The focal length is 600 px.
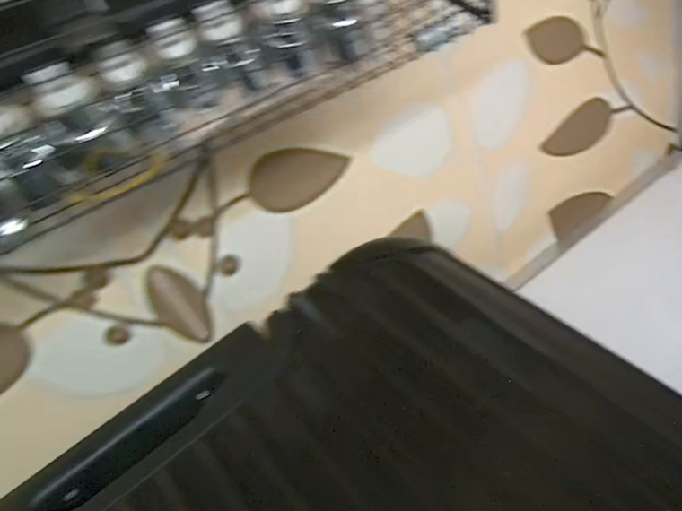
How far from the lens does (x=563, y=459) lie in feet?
0.777

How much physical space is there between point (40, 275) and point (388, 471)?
30.5 centimetres

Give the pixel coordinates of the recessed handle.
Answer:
[127, 456]

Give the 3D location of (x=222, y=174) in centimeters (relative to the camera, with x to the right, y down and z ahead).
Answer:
(-8.0, -5.6, 50.3)

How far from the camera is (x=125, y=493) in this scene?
0.330 metres

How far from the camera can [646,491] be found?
8.28 inches

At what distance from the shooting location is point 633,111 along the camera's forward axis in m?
0.648

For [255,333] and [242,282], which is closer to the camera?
[255,333]

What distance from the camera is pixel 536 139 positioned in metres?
0.608

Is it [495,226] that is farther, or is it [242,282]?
[495,226]

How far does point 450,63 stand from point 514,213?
171 millimetres

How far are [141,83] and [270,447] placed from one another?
0.552 feet

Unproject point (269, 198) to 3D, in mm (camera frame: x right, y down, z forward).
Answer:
(-50, -42, 525)

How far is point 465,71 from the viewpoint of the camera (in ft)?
1.802

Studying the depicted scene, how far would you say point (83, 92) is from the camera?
12.20 inches

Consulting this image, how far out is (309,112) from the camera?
0.510 m

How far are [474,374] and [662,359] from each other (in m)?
0.296

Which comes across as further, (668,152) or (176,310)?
(668,152)
